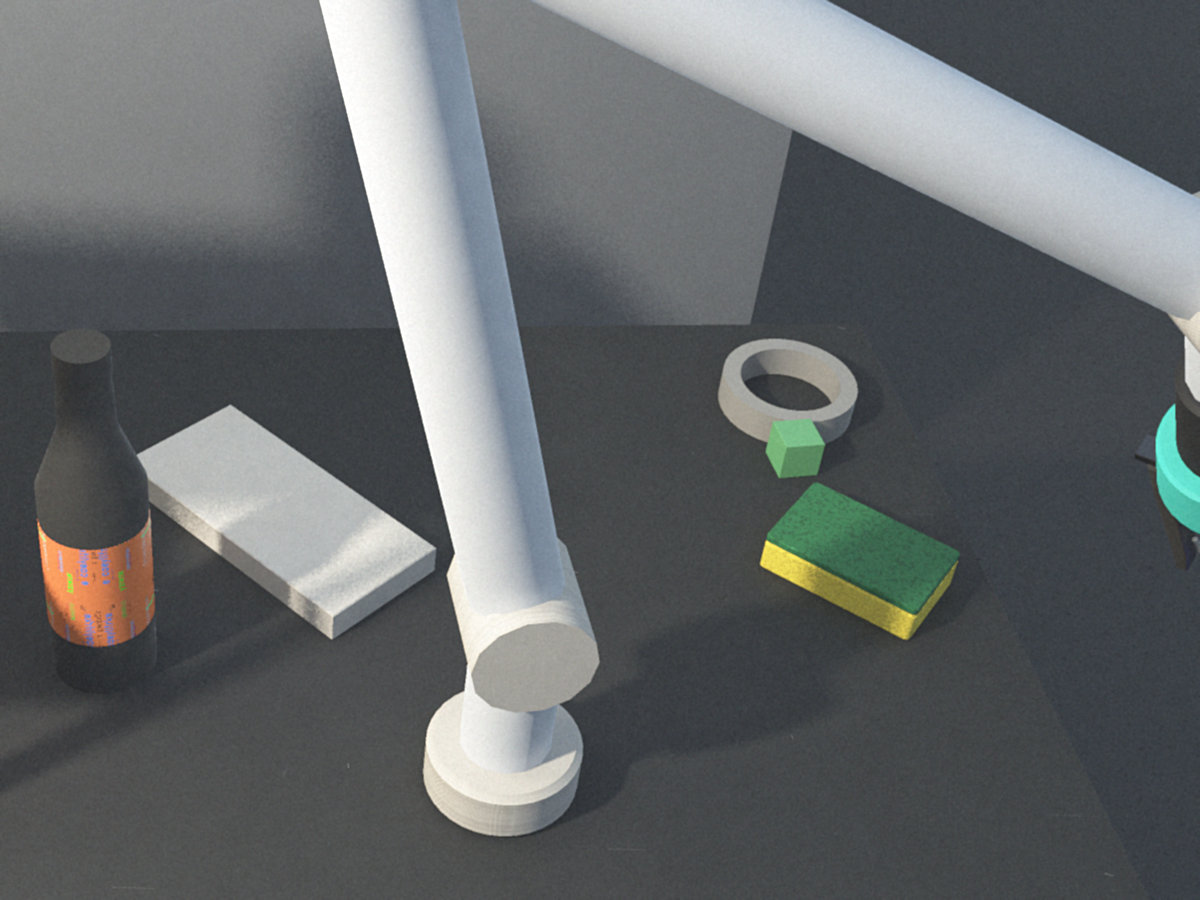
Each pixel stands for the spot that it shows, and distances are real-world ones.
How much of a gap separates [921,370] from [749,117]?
0.925 m

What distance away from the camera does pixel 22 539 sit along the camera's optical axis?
1115 mm

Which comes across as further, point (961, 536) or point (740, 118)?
point (740, 118)

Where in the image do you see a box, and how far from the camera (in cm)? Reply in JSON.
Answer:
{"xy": [284, 520], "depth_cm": 112.7}

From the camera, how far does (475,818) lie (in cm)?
97.0

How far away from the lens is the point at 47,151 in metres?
1.480

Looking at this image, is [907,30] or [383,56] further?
[907,30]

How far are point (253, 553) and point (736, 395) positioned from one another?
0.382 m

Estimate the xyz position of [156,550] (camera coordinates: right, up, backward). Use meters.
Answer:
(-0.284, -0.064, -1.122)

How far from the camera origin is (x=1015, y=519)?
2.212 metres

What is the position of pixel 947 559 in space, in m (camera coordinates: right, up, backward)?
(0.231, -0.073, -1.165)

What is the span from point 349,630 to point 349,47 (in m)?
0.495

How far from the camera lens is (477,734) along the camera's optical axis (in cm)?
96.0

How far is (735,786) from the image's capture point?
1.030m

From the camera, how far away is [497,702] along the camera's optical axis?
91.4cm

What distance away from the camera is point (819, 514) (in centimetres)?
118.5

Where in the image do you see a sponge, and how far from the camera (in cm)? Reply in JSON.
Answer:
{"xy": [860, 559], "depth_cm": 115.5}

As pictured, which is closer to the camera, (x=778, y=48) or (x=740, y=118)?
(x=778, y=48)

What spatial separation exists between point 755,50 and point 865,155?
0.075 m
